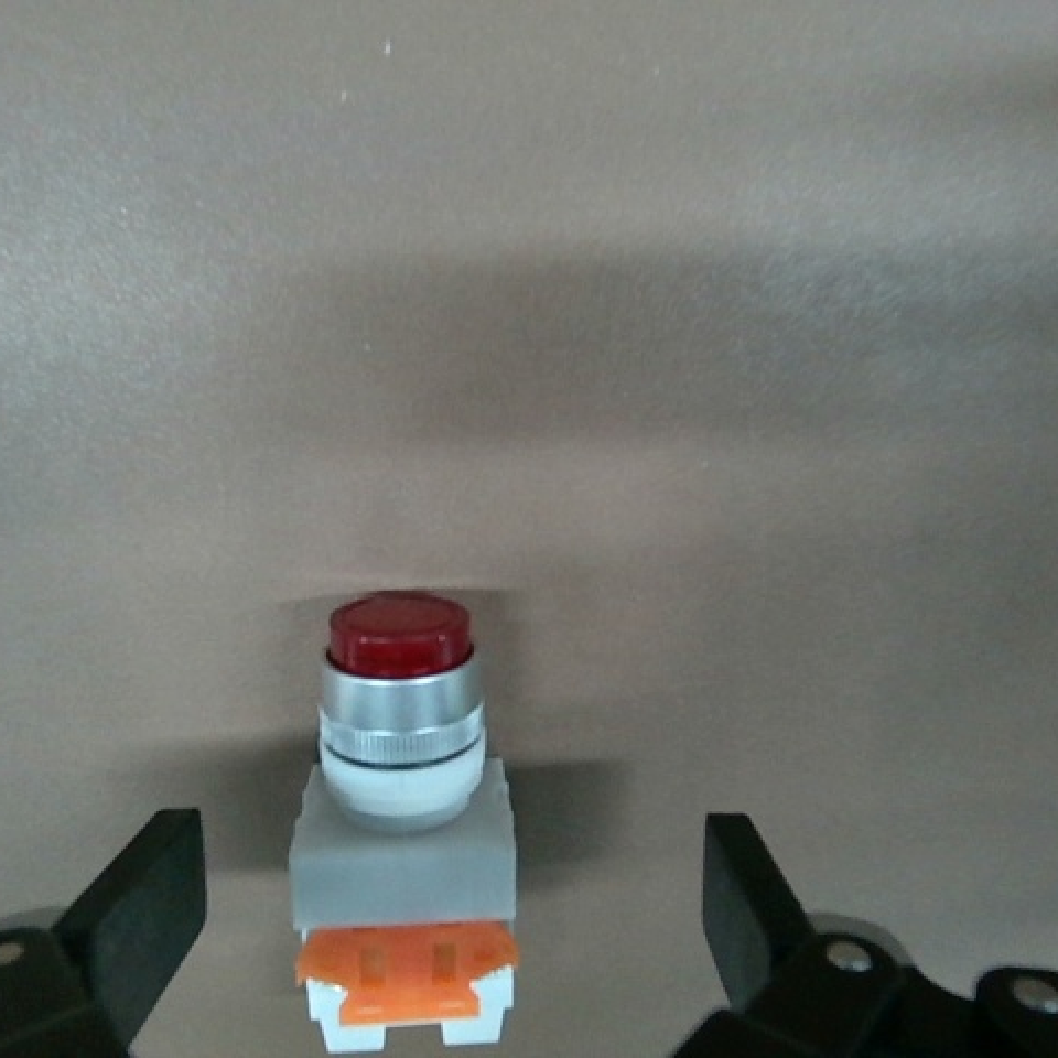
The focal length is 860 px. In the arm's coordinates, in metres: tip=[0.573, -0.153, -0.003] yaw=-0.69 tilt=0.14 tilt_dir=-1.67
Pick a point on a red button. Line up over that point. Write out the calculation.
Red button: pixel (402, 827)
Spot straight below the gripper: (453, 861)
Gap right in the image ≈ -0.007 m
Gap up in the image ≈ 0.020 m
Image right, in the arm's axes = (cos(yaw), sin(yaw)) = (cos(-0.69), sin(-0.69)) = (0.771, -0.637)
Image up, in the arm's axes = (-sin(yaw), cos(yaw)) = (0.637, 0.771)
Move = gap right × image right + gap up × image up = -0.007 × (0.771, -0.637) + 0.020 × (0.637, 0.771) = (0.007, 0.020) m
Goal = tip + move = (0.573, -0.153) + (0.007, 0.020) = (0.580, -0.133) m
Length of the move = √(0.007² + 0.020²) = 0.021 m
Lined up before the move (within 0.02 m)? 0.021 ≥ 0.02, so no
